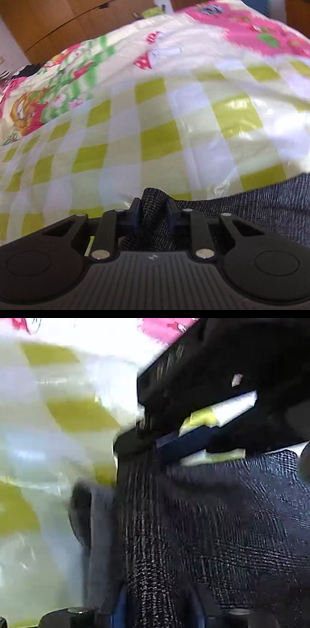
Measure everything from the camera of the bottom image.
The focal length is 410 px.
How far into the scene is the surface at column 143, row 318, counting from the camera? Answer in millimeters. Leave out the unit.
721
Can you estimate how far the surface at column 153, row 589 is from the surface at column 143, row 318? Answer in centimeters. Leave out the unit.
66.5
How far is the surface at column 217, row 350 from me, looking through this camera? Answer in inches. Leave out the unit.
5.7
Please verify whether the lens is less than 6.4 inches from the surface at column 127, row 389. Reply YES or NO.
NO
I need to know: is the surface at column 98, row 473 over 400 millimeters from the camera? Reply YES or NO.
NO
